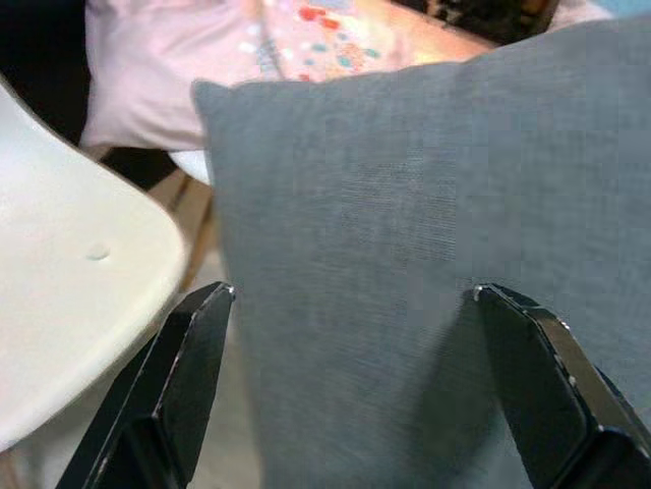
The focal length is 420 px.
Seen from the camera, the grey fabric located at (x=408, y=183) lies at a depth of 0.124 m.
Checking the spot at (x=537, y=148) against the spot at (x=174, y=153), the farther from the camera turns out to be the spot at (x=174, y=153).
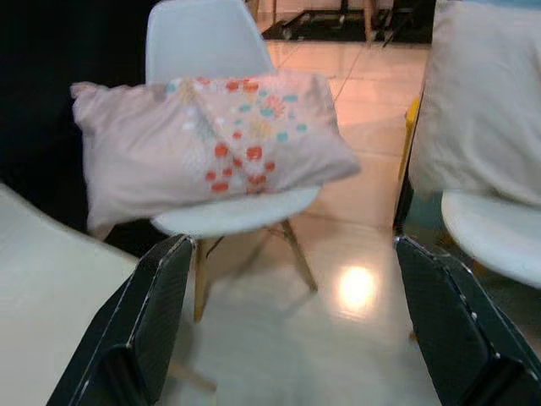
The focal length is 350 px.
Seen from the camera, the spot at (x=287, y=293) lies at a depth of 1.014 m.
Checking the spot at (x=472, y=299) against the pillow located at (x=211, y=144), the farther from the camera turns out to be the pillow located at (x=211, y=144).
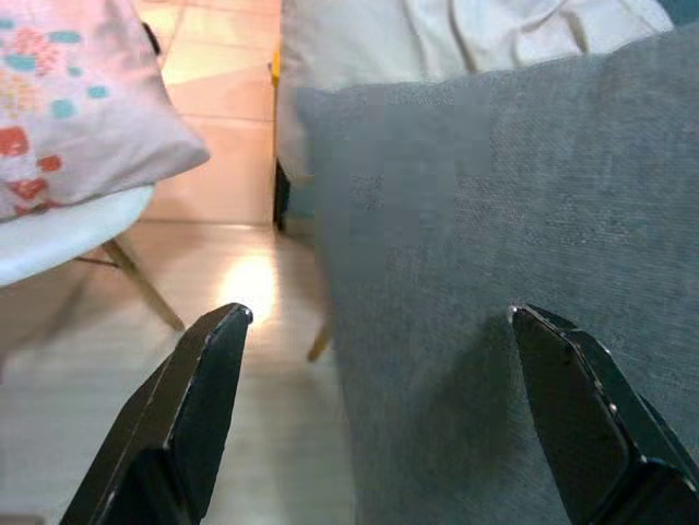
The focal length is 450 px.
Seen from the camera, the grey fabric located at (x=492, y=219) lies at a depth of 0.130 m.
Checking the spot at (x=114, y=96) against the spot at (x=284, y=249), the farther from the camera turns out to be the spot at (x=284, y=249).
